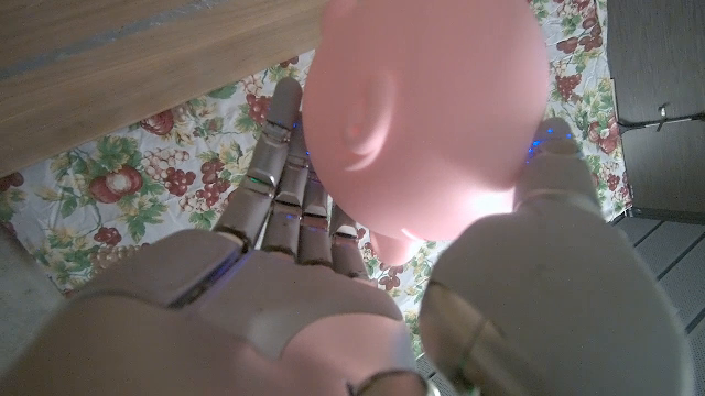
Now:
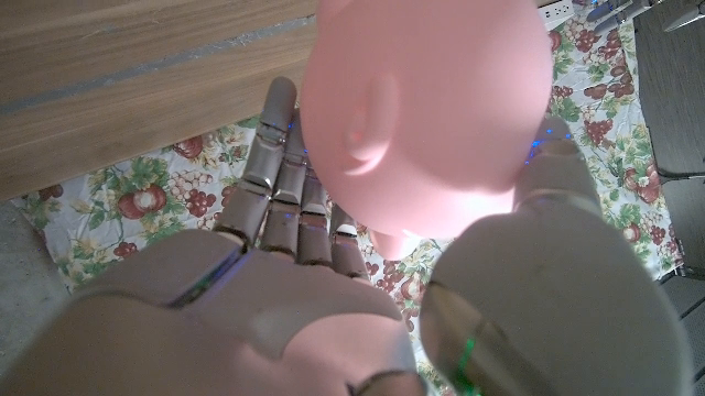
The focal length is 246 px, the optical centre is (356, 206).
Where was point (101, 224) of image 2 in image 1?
[75, 211]
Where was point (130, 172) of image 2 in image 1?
[97, 153]
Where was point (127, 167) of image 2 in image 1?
[92, 149]
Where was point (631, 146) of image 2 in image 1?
[596, 100]
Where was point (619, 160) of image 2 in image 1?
[585, 113]
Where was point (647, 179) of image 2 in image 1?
[608, 131]
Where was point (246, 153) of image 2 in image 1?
[221, 126]
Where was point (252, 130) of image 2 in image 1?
[226, 101]
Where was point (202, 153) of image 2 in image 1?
[173, 129]
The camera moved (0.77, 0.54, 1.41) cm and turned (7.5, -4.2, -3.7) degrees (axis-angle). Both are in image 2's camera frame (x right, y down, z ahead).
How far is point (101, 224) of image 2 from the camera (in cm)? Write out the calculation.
Match in image 1: (75, 211)
Lens distortion: small
Corrected for the turn = (75, 211) rotated by (-7.5, 4.2, 3.7) degrees = (111, 225)
Parallax in x = 111 - 101 = 10 px
Pixels from centre = 111 - 356 = -245 px
Depth = (focal length · move right - pixels from centre · move ahead) / parallax = (246 · 0.77 - (-245) · 1.41) / 10 = (189.42 - (-345.45)) / 10 = 534.87 / 10 = 53.5 cm
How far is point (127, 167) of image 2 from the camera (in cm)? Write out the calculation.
Match in image 1: (92, 149)
Lens distortion: small
Corrected for the turn = (92, 149) rotated by (-7.5, 4.2, 3.7) degrees = (136, 170)
Parallax in x = 136 - 127 = 9 px, too small to triangulate
Depth ≈ 53.8 cm
